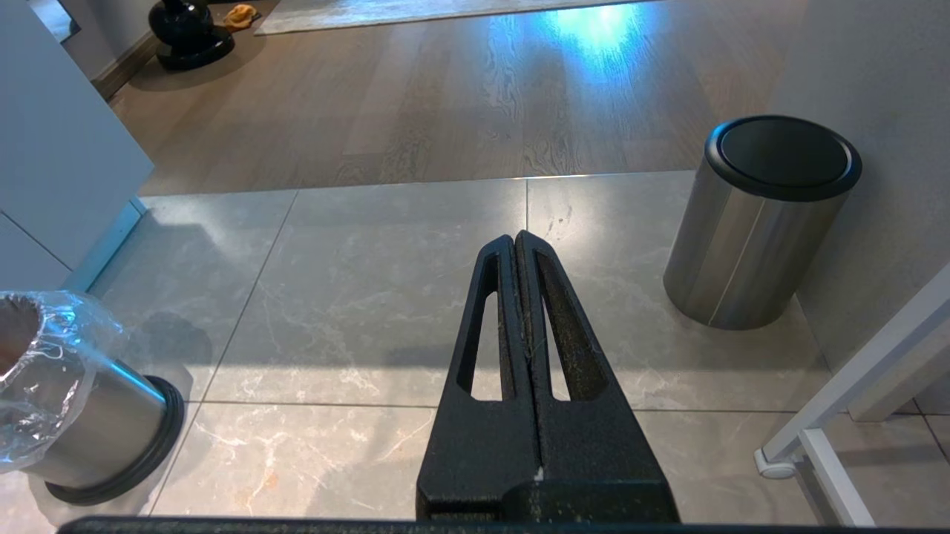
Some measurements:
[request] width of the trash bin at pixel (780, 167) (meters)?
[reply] Somewhere near 0.204 meters.
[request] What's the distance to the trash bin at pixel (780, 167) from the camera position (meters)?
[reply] Roughly 0.665 meters from the viewpoint.
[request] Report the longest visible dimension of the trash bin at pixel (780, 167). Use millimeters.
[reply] Roughly 351 millimeters.
